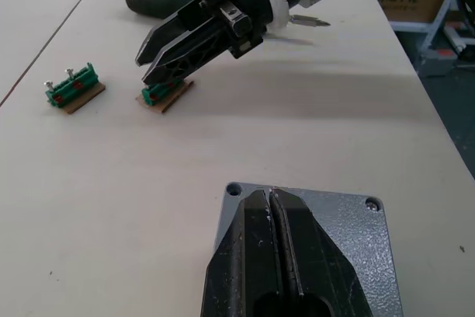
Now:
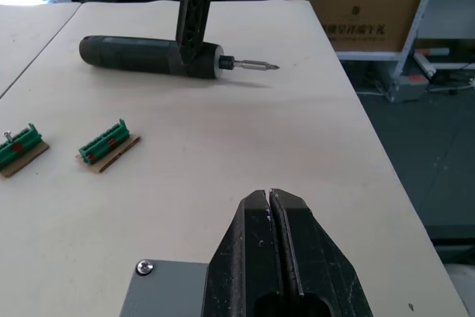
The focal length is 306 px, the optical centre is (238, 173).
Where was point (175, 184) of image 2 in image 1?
[233, 128]
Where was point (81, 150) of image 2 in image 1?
[144, 90]
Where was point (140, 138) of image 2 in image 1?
[193, 83]
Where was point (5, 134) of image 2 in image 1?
[68, 70]
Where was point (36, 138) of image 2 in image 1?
[93, 78]
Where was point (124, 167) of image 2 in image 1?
[182, 110]
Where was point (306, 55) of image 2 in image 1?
[353, 13]
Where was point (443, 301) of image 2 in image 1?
out of view
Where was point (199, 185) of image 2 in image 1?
[256, 130]
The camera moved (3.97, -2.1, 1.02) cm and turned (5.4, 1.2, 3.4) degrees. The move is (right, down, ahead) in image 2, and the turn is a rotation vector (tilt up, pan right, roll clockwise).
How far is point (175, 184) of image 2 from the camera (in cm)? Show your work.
Match in image 1: (233, 128)
Lens distortion: small
With the camera's turn undone = (233, 128) rotated by (-5.4, -1.2, -3.4) degrees = (225, 158)
Shift in x = 225 − 175 = 50 px
Pixels from centre = 225 − 238 = -13 px
Depth = (focal length × move right − pixels from centre × move ahead) / shift = (306 × 3.97 − (-13) × 1.02) / 50 = (1214.82 − (-13.26)) / 50 = 1228.08 / 50 = 24.6 cm
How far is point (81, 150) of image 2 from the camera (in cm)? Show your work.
Match in image 1: (144, 90)
Lens distortion: small
With the camera's turn undone = (144, 90) rotated by (-5.4, -1.2, -3.4) degrees = (135, 126)
Shift in x = 135 − 81 = 54 px
Pixels from centre = 135 − 238 = -103 px
Depth = (focal length × move right − pixels from centre × move ahead) / shift = (306 × 3.97 − (-103) × 1.02) / 54 = (1214.82 − (-105.06)) / 54 = 1319.88 / 54 = 24.4 cm
